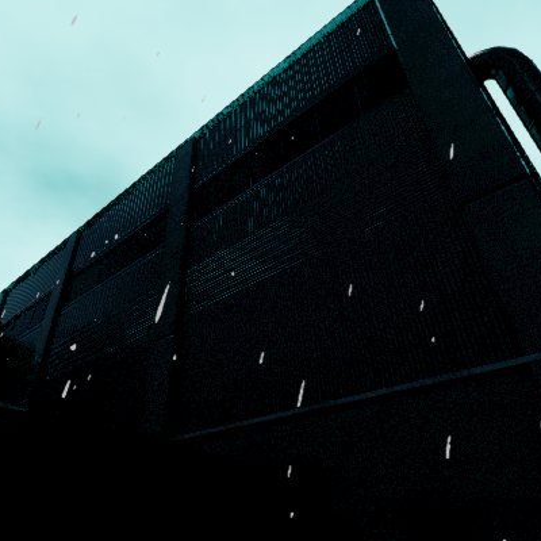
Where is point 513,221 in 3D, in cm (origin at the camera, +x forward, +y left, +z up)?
(651, -341, 72)

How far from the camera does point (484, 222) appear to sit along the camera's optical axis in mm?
6773

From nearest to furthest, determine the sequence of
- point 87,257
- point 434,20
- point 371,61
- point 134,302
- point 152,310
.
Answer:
1. point 434,20
2. point 371,61
3. point 152,310
4. point 134,302
5. point 87,257

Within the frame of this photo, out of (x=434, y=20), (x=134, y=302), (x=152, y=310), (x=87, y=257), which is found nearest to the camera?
(x=434, y=20)

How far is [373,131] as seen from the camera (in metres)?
9.32

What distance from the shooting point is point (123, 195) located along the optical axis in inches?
678

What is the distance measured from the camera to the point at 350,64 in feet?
35.4

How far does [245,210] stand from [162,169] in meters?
6.20

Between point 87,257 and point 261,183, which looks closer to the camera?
point 261,183

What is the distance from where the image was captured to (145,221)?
15117mm

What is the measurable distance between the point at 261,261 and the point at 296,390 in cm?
313

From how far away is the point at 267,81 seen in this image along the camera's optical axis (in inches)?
518

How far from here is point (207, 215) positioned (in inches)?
489

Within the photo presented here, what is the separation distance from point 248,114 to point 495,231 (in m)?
8.85

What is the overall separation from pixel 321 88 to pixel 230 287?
18.8 feet

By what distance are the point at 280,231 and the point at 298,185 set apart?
4.00ft

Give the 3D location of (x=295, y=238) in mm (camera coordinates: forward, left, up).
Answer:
(9618, -527, 710)

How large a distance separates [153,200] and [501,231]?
1177 centimetres

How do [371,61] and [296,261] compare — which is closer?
[296,261]

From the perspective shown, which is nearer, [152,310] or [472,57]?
[152,310]

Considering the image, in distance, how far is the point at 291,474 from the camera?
7514 millimetres

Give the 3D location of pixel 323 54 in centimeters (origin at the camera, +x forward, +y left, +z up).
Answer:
(1176, -148, 600)

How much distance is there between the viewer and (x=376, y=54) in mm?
10261
